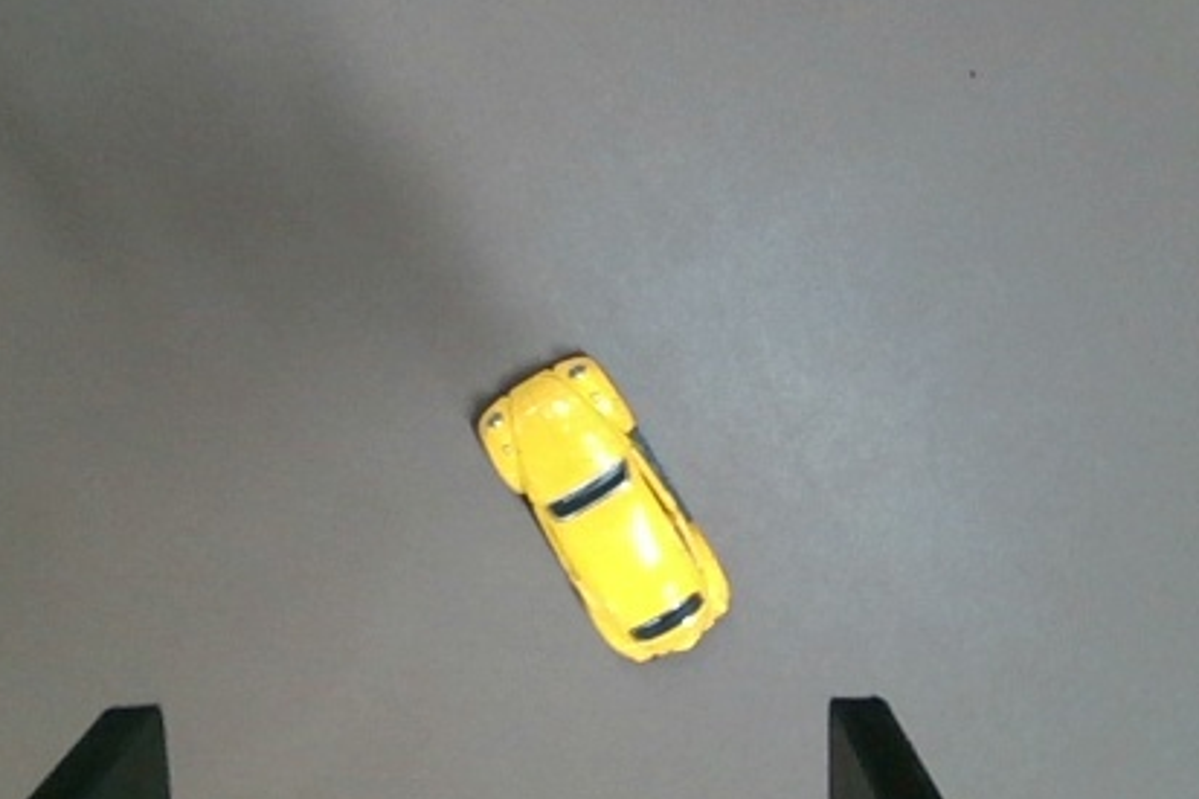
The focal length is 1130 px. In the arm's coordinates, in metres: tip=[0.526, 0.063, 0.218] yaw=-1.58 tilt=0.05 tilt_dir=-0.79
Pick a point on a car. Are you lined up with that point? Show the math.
Car: pixel (564, 445)
Spot straight below the gripper: (516, 445)
Gap right in the picture ≈ 0.015 m
Gap up in the picture ≈ 0.000 m
Picture right, in the arm's axes = (cos(yaw), sin(yaw)) = (cos(-1.58), sin(-1.58)) = (-0.009, -1.000)
Picture up, in the arm's axes = (-sin(yaw), cos(yaw)) = (1.000, -0.009)
Move = gap right · picture right + gap up · picture up = 0.015 · (-0.009, -1.000) + 0.000 · (1.000, -0.009) = (0.000, -0.015) m
Target = tip + move = (0.526, 0.063) + (0.000, -0.015) = (0.526, 0.048) m
Length of the move = √(0.000² + (-0.015)²) = 0.015 m
Lined up (within 0.02 m)? 0.015 < 0.02, so yes
